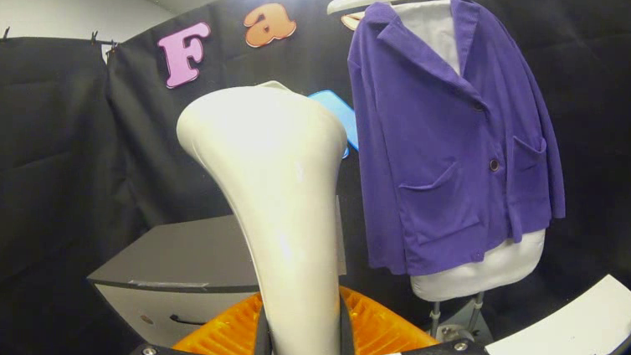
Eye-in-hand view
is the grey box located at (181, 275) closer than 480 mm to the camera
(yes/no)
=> yes
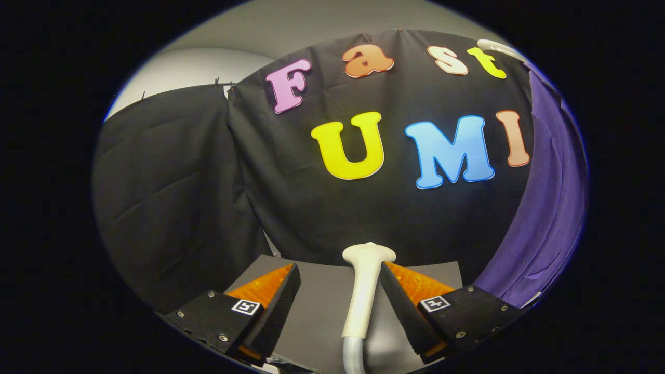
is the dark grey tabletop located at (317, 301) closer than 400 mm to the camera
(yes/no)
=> yes
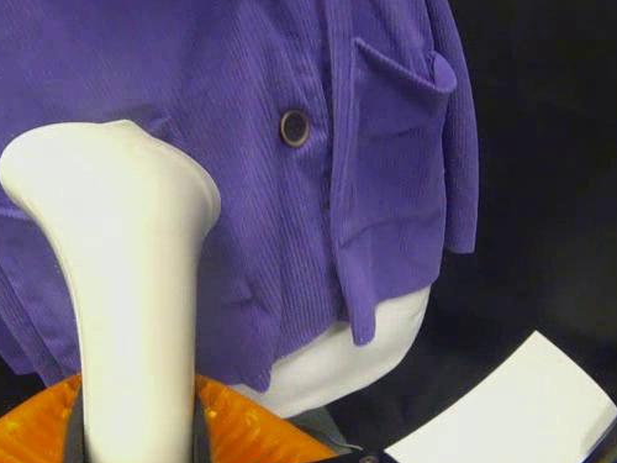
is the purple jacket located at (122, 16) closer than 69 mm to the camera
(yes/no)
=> no
